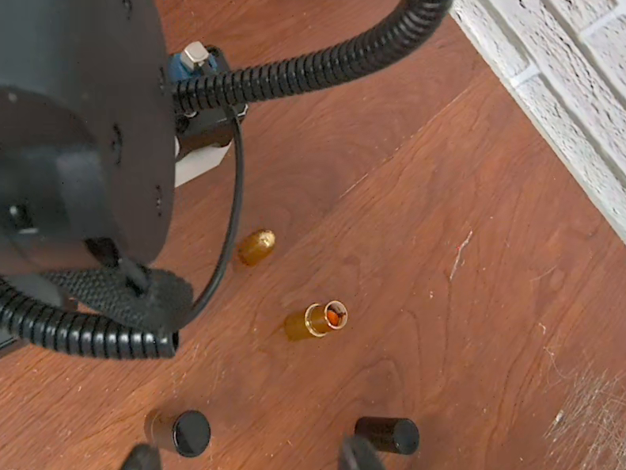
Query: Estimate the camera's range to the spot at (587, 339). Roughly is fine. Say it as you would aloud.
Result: Twenty inches.
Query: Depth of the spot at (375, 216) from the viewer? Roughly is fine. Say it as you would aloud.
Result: Eighteen inches.
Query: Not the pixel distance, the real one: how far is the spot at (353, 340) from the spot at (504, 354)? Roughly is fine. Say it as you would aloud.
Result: Six inches.
